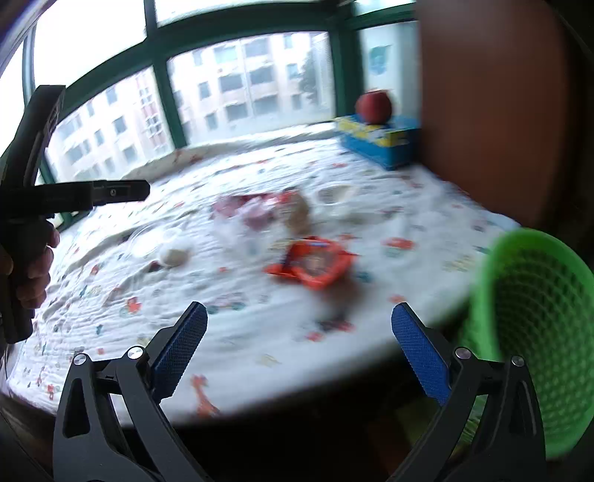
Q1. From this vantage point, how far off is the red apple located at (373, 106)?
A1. 41.9 cm

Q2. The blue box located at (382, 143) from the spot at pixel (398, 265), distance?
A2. 28.7 cm

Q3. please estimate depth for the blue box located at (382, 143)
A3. 41.2 cm

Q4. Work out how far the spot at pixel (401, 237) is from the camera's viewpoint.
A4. 28.1 cm

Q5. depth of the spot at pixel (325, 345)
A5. 18.5 cm

